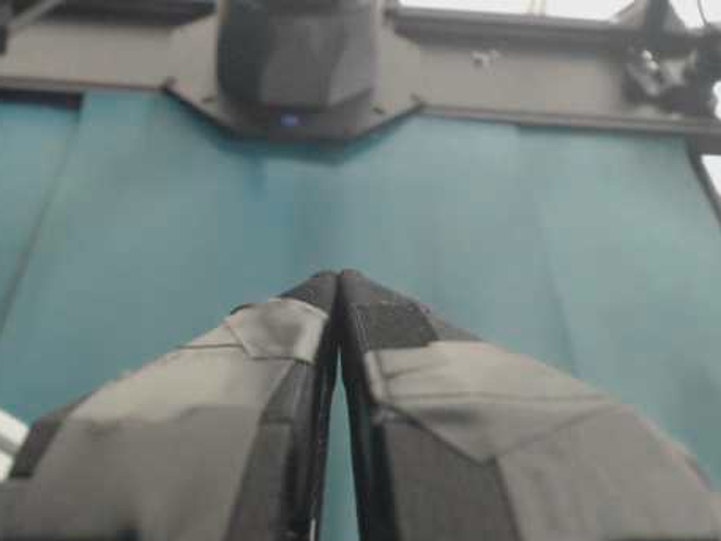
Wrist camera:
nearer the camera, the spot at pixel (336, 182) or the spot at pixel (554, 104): The spot at pixel (336, 182).
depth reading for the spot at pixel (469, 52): 90.3 centimetres.
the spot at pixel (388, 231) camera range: 67.0 centimetres.
